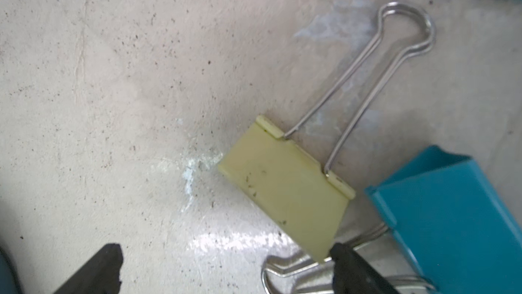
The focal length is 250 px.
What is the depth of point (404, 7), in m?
0.097
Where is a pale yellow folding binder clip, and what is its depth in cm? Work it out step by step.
Location: (295, 189)
Opposite edges: (268, 215), (432, 21)
Span in pixels = sqrt((432 - 268)**2 + (215 - 21)**2) = 254 px
True span ~ 9.3 cm
Distance = focal length * true span / span in pixels = 250 * 9.3 / 254 = 9.2 cm
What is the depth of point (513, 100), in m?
0.089
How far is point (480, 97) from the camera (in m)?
0.092
